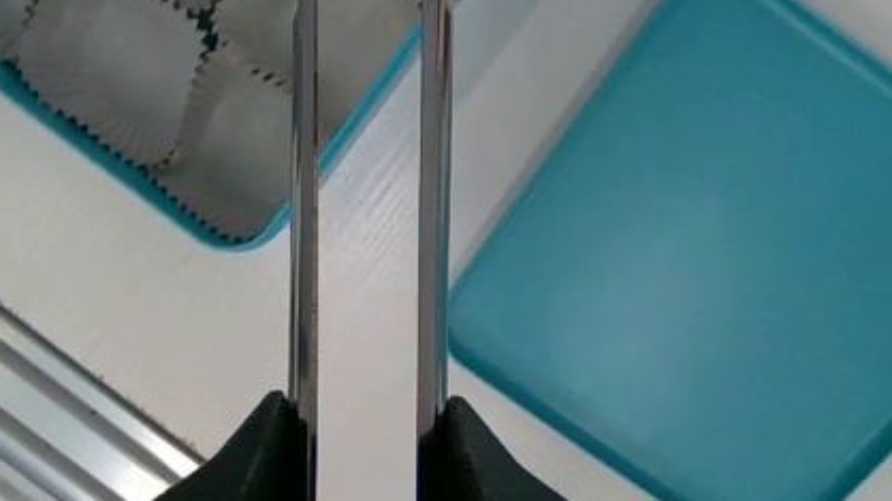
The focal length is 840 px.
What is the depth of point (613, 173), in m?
0.33
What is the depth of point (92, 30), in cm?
33.1
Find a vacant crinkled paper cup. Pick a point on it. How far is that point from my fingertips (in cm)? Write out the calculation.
Where the fingertips would meet: at (367, 409), depth ≈ 14.9 cm
Vacant crinkled paper cup: at (112, 52), depth ≈ 33.4 cm
Ahead = object depth − fingertip depth = 33.4 − 14.9 = 18.5 cm
Right of the fingertips ≈ -10.6 cm
Down from the fingertips ≈ -12.1 cm
Distance = √(ahead² + right² + down²) = √(18.5² + (-10.6)² + (-12.1)²) = 24.5 cm
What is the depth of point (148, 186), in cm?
31.2
